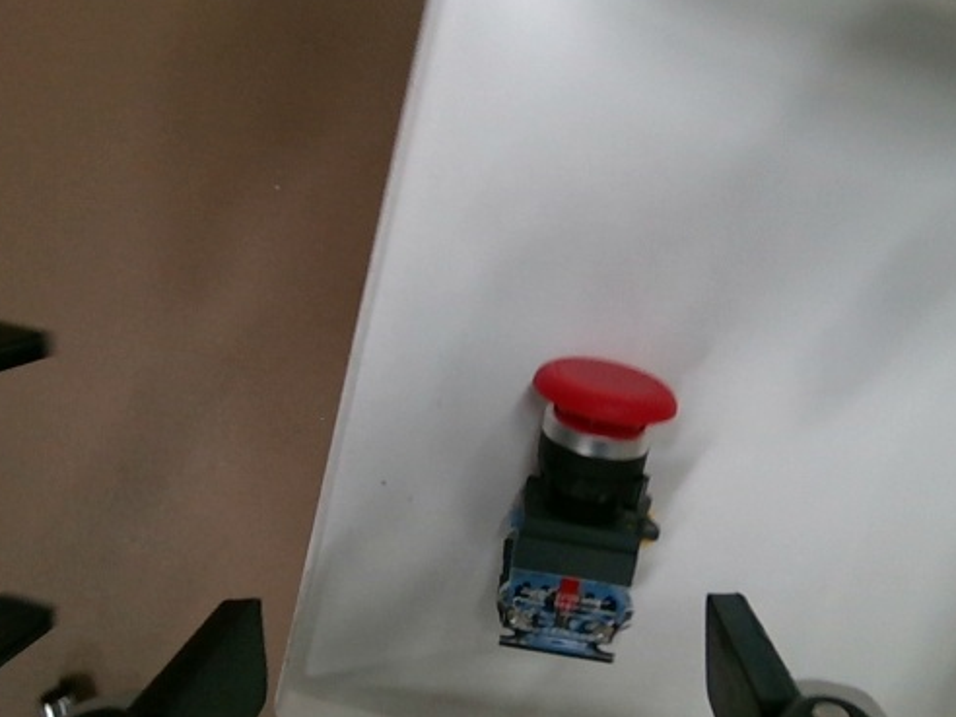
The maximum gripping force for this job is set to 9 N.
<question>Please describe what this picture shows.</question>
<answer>A push-button switch with a red mushroom-shaped head lies on a white surface beside a brown area, with dark gripper parts visible at the edges.</answer>
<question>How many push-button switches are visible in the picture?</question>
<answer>One</answer>
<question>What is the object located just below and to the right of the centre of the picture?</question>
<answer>A push-button switch</answer>
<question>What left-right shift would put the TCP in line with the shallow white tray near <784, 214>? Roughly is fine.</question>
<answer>8 cm right.</answer>
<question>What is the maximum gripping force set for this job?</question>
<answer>The maximum gripping force is set to 9 N.</answer>
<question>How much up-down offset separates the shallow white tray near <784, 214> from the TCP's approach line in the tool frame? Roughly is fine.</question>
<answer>9 cm up.</answer>
